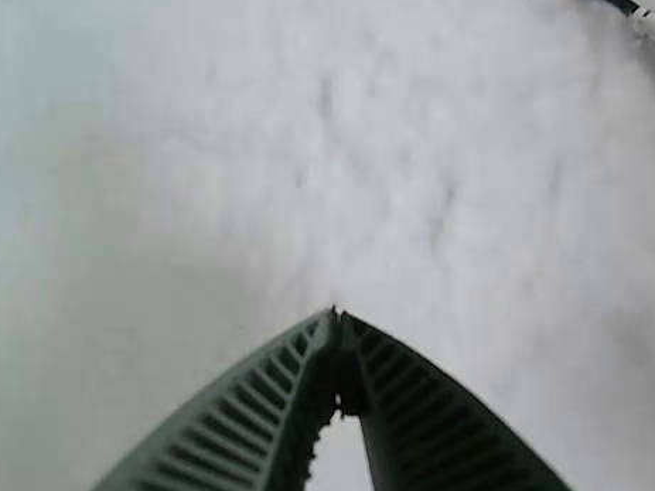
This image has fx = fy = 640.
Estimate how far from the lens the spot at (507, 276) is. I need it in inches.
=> Maybe 6.6 inches.
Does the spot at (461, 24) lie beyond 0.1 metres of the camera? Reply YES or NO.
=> YES
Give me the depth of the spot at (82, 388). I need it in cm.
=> It's about 18.8 centimetres away.
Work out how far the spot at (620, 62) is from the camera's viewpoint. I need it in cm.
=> Maybe 17.0 centimetres.
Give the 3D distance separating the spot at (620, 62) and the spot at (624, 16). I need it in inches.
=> Roughly 0.6 inches in a straight line.
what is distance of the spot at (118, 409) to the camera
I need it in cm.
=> About 18.5 centimetres from the camera.
